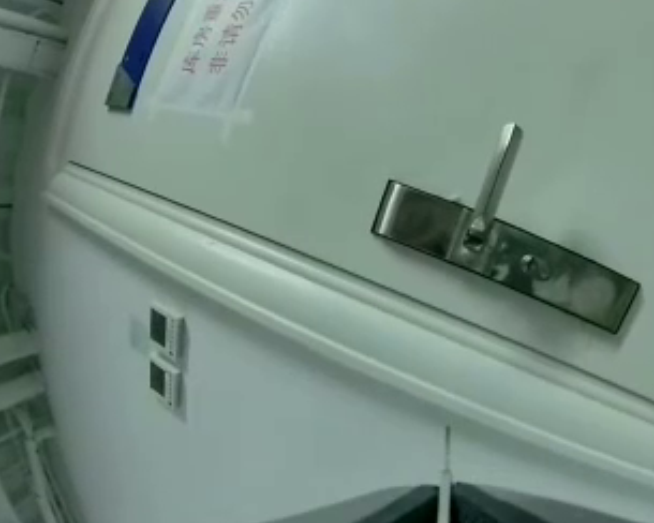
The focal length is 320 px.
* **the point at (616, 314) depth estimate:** 26.3 cm
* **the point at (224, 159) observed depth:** 52.5 cm
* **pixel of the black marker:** no black marker in this image
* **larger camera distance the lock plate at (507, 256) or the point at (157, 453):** the point at (157, 453)
